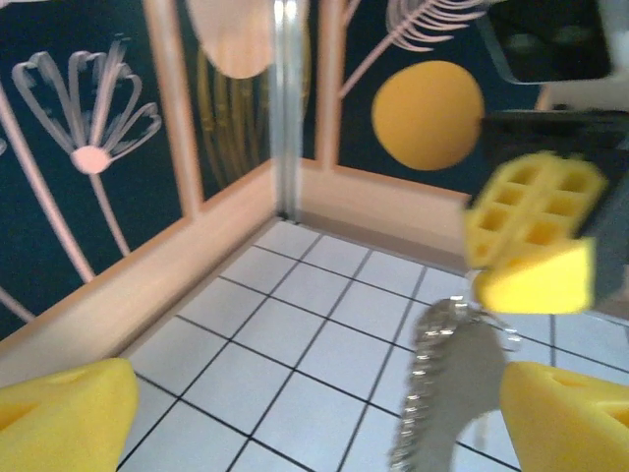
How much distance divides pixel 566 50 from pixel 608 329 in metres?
0.58

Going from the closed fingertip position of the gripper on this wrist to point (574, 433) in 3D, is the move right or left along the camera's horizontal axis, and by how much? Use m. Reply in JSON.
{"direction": "right", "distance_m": 0.046}

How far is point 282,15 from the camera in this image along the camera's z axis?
24.99 inches

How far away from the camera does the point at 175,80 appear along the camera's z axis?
0.49 meters

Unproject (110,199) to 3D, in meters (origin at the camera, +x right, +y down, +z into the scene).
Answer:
(-0.236, -0.046, 0.452)

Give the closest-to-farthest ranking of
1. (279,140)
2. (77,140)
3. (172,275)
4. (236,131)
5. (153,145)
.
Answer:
(77,140) → (153,145) → (172,275) → (236,131) → (279,140)

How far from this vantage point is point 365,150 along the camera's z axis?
716 mm

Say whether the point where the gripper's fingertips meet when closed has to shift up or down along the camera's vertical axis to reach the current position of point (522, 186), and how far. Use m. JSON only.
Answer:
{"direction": "up", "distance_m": 0.055}

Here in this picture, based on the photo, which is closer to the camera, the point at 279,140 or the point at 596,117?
the point at 596,117

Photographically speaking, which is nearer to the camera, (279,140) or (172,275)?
(172,275)

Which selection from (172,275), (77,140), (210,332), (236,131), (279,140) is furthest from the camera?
(279,140)

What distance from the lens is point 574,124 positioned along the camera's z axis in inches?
6.35

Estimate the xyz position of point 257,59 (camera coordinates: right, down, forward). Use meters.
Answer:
(-0.090, -0.293, 0.635)

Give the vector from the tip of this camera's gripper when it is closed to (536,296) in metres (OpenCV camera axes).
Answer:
(0.079, -0.013, 0.045)

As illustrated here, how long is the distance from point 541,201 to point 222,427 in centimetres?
40.9

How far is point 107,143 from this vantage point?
42.9 centimetres

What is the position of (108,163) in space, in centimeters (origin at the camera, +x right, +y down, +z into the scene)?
(-23.1, -8.4, 43.7)

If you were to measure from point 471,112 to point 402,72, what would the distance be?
12.6cm

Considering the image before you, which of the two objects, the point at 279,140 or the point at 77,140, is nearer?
the point at 77,140

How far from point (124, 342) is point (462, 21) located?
2.138ft

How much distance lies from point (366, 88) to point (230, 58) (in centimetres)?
22.9

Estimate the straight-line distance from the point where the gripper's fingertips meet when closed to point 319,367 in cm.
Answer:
42.7

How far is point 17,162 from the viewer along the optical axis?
0.35 metres

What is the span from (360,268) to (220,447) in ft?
1.17

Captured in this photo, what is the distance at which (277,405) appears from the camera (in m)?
0.45

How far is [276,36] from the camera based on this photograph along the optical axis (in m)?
0.65

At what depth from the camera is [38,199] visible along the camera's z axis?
37.7cm
